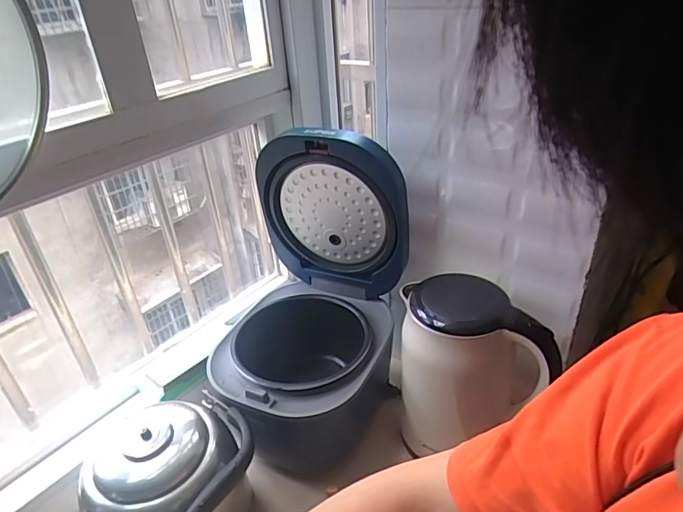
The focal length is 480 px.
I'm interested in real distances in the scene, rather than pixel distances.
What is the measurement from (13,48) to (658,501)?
0.652 m

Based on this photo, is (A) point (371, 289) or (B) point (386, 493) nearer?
(B) point (386, 493)

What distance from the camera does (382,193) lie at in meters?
0.672

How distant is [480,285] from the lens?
629mm

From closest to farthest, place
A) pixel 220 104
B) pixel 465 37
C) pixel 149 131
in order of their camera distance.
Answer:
pixel 465 37
pixel 149 131
pixel 220 104

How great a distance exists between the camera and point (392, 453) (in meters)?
0.746

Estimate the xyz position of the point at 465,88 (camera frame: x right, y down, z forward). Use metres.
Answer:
(0.151, -0.204, 0.583)

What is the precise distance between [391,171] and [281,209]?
20.6 centimetres

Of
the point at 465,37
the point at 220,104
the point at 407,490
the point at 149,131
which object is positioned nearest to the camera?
the point at 407,490

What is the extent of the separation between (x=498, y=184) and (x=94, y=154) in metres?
0.487

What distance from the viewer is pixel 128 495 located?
533mm

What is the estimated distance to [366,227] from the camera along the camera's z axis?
28.27 inches

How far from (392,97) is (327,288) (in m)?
0.332

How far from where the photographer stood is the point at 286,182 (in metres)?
0.727

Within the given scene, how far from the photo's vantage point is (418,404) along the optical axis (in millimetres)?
646

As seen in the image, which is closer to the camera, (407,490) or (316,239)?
(407,490)

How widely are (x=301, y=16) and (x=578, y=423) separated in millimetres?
673

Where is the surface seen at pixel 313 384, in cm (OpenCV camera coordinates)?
(-3.6, 16.9, 63.1)

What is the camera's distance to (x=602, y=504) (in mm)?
250

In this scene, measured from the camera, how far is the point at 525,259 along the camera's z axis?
638 mm

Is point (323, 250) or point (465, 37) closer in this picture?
point (465, 37)

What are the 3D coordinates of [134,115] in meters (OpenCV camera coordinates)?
(-0.251, -0.171, 0.583)

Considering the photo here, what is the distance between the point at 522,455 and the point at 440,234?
1.414 ft
